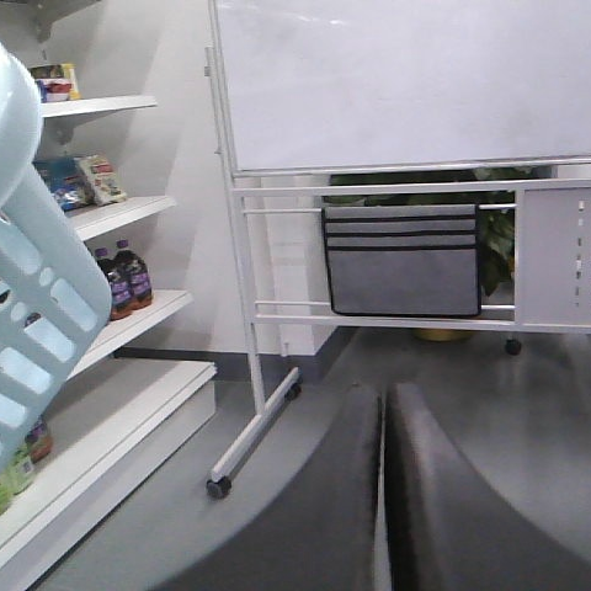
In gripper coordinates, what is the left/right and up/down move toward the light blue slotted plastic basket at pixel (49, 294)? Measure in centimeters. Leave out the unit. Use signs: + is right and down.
-13.0, 2.1
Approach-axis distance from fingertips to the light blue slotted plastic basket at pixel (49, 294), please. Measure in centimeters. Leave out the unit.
12.4
